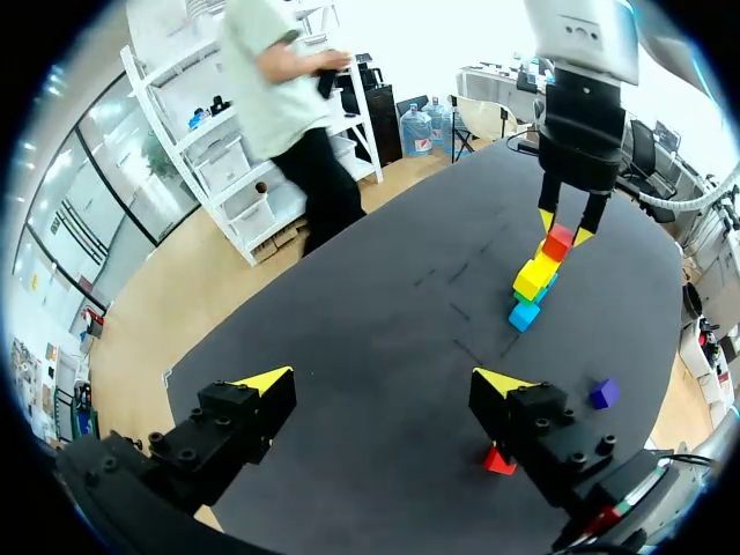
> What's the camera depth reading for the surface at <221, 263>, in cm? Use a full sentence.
The surface at <221, 263> sits 157.4 centimetres from the camera.
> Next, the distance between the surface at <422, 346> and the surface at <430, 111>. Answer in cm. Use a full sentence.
Measured point to point, the surface at <422, 346> and the surface at <430, 111> are 207.2 centimetres apart.
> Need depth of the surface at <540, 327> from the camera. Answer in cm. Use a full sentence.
The surface at <540, 327> is at a depth of 28.8 centimetres.
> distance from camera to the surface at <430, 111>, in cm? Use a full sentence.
In this image, the depth of the surface at <430, 111> is roughly 165.8 centimetres.
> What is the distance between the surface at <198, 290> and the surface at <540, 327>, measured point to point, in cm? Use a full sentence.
Between the surface at <198, 290> and the surface at <540, 327>, the distance is 199.8 centimetres.
